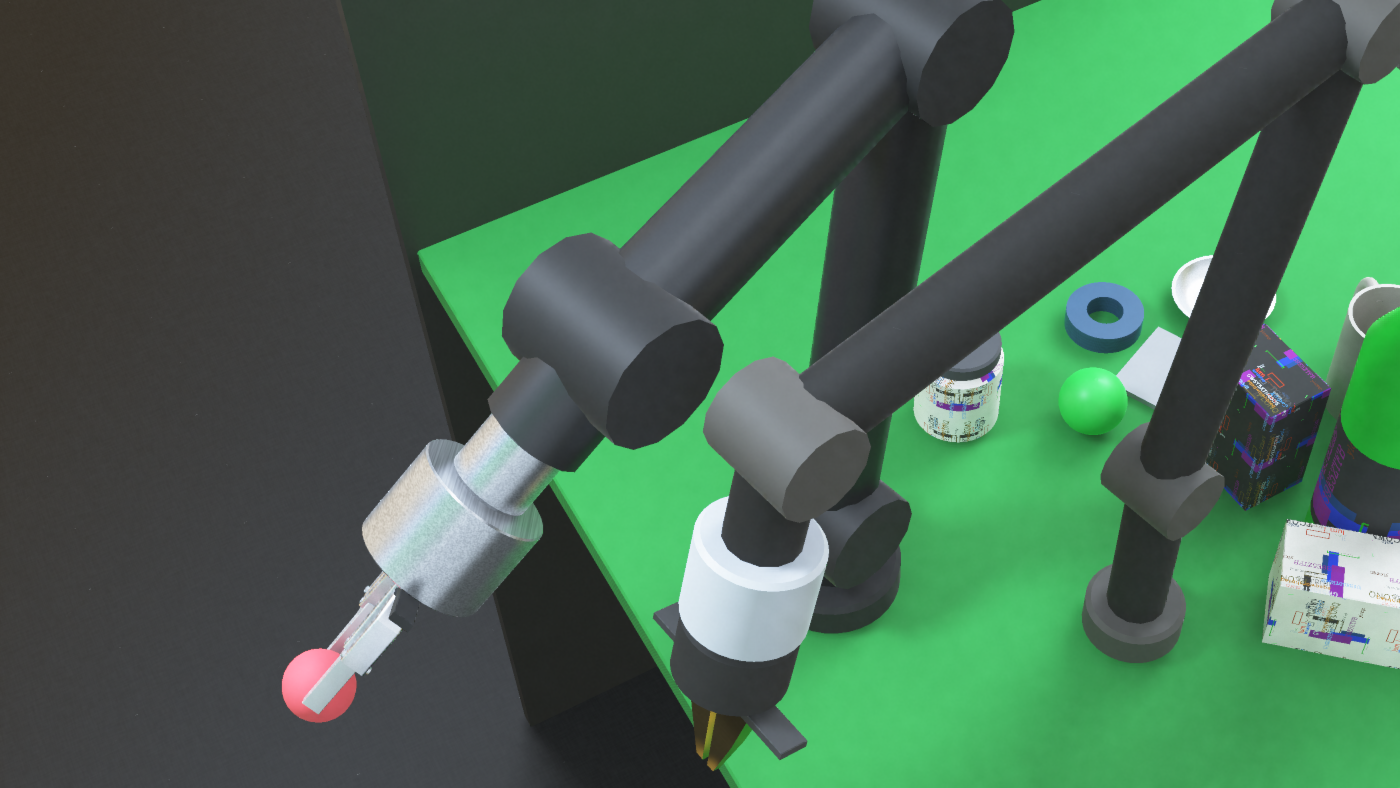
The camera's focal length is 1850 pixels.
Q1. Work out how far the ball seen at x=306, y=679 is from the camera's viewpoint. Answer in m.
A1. 1.07

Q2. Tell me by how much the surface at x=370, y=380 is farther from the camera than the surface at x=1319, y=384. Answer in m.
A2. 1.41

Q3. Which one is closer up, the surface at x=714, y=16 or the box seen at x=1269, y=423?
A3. box seen at x=1269, y=423

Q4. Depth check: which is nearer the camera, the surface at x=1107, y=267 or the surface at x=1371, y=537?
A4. surface at x=1371, y=537

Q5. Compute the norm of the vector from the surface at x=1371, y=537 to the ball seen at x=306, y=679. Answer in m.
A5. 0.80

